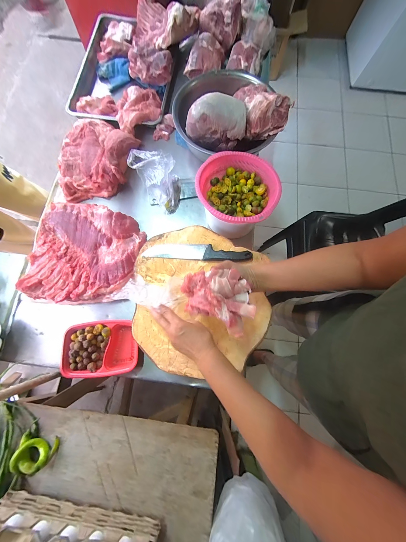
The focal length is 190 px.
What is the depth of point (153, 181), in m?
0.60
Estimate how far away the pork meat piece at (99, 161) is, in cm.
70.2
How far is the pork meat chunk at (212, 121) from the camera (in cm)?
62.9
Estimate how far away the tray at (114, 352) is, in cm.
56.6
